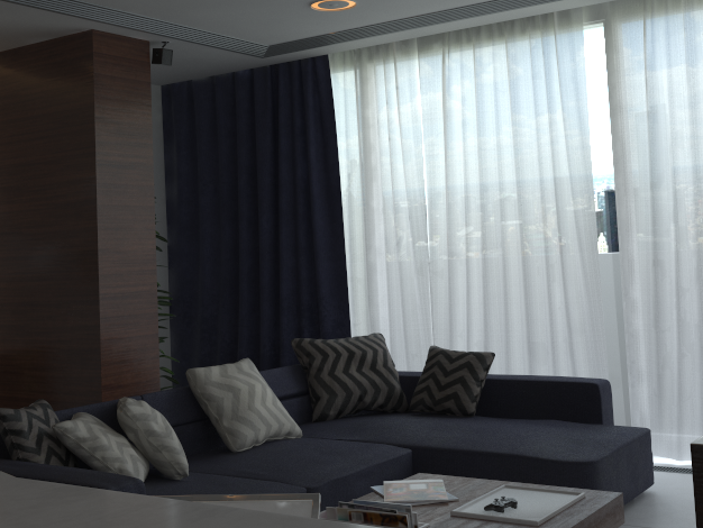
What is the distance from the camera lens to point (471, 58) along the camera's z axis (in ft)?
20.2

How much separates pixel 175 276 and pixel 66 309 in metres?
1.75

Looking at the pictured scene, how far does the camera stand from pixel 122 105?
18.8 ft

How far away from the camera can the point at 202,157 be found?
23.8 feet

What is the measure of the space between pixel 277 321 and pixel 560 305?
6.78 ft

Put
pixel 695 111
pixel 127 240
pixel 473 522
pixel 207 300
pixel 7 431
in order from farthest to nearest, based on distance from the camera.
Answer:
pixel 207 300
pixel 127 240
pixel 695 111
pixel 7 431
pixel 473 522

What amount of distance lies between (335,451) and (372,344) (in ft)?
3.94

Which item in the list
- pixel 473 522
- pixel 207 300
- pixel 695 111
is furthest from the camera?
pixel 207 300

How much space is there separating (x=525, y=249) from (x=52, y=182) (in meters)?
2.82

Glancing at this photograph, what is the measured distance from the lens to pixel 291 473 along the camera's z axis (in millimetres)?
4187

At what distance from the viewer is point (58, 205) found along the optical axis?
5.74m

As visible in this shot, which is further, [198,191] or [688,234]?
[198,191]

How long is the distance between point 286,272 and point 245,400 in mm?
2195

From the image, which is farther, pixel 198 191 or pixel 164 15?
pixel 198 191

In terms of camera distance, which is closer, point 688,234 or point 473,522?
point 473,522

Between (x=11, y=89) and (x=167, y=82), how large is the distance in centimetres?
158

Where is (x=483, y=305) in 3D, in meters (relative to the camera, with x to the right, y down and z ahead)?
(0.80, 0.24, 6.11)

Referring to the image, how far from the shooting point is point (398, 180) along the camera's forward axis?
253 inches

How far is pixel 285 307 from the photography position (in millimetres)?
6846

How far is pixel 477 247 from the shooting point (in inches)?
244

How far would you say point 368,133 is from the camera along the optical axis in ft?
21.5

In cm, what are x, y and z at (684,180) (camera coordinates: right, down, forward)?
(181, -46, 542)

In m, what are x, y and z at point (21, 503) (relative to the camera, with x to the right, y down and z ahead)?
(-0.61, 0.44, 1.88)
